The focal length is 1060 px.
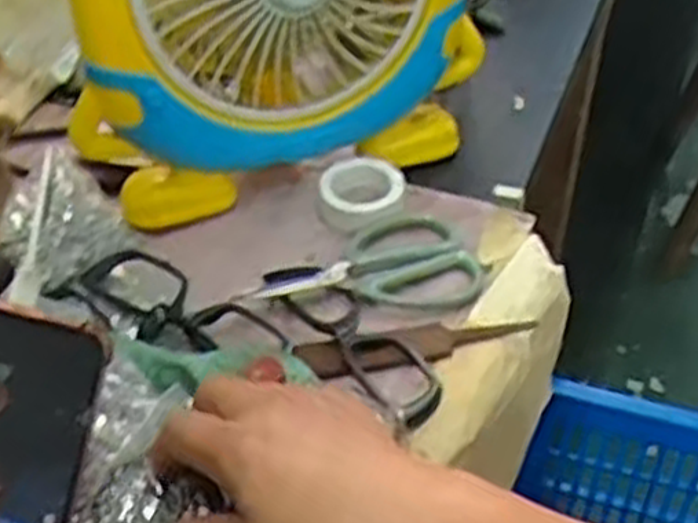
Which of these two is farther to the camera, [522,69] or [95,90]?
[522,69]

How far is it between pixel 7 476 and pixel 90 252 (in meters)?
0.250

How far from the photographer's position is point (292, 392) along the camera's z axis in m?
0.428

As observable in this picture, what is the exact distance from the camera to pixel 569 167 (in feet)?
3.969

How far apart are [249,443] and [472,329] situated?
8.88 inches

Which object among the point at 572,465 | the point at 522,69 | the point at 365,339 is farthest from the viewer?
the point at 572,465

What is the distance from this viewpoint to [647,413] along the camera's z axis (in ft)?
3.272

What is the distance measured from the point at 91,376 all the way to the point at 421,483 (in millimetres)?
140

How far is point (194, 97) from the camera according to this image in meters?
0.620

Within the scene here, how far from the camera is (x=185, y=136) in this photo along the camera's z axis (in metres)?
0.646

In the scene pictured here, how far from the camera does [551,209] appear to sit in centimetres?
129.6

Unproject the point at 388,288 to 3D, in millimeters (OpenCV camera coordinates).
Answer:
(24, 16, 624)

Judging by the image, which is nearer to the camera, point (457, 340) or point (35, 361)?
point (35, 361)

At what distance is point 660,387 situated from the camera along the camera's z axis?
5.223 feet

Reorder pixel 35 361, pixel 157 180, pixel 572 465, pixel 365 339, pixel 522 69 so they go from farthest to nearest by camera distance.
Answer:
pixel 572 465, pixel 522 69, pixel 157 180, pixel 365 339, pixel 35 361

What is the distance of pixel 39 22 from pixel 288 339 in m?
0.300

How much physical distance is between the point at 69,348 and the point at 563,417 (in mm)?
728

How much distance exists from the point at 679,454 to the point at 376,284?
1.734 feet

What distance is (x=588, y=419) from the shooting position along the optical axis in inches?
40.33

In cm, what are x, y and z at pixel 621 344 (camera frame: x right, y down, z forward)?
(42.4, 13.0, 163.5)

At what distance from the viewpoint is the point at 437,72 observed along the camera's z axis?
27.40 inches

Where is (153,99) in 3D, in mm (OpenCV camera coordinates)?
(-114, -94, 620)
